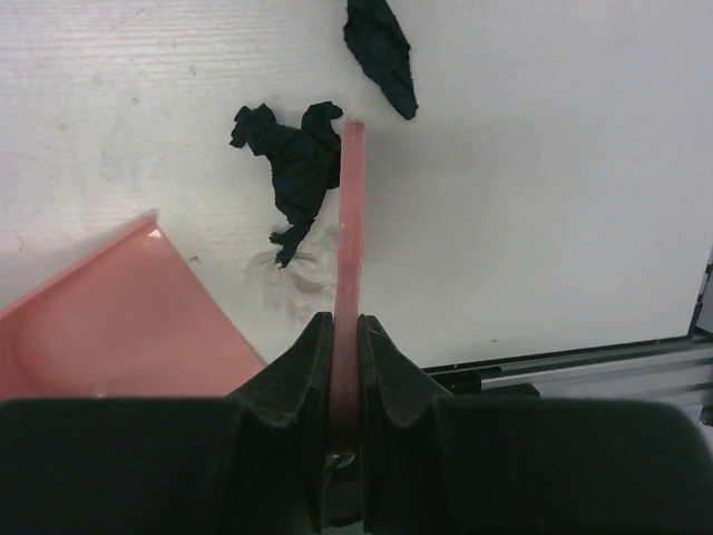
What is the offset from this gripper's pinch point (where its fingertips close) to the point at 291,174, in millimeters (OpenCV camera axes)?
(-36, -75, 122)

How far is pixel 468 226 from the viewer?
1.047ft

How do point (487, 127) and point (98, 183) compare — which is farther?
point (487, 127)

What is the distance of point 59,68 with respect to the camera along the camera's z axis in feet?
0.785

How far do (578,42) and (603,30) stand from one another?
0.019 meters

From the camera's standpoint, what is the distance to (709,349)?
41.1 centimetres

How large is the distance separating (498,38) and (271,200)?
0.178 meters

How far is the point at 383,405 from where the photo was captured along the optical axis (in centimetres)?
7.1

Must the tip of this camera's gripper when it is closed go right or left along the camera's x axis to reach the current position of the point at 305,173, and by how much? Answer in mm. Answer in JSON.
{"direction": "left", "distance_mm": 27}

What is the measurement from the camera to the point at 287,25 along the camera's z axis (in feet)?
0.829

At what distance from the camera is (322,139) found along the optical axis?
26.5cm

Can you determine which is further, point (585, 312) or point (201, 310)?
point (585, 312)

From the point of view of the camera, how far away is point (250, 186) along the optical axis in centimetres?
28.0

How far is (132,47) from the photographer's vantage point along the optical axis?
0.242m

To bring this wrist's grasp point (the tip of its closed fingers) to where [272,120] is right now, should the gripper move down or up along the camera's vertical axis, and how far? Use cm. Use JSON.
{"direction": "up", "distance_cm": 10.6}

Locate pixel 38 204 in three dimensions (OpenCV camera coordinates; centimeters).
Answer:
(-19.0, -3.7, 26.1)

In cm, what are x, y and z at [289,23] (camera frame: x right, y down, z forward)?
(-3.8, -14.0, 25.3)

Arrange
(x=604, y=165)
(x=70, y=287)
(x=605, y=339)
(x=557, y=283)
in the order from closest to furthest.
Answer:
(x=70, y=287)
(x=604, y=165)
(x=557, y=283)
(x=605, y=339)

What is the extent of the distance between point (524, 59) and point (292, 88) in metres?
0.152

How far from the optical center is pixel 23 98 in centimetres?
24.1

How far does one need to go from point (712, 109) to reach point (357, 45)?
0.900 feet

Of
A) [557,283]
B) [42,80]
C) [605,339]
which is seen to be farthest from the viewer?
[605,339]

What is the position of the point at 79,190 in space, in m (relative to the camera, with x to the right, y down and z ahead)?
(-0.166, -0.046, 0.262)

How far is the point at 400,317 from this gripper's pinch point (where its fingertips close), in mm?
191

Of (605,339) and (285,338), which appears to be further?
(605,339)

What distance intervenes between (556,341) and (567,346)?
13 millimetres

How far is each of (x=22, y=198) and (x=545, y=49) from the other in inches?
13.37
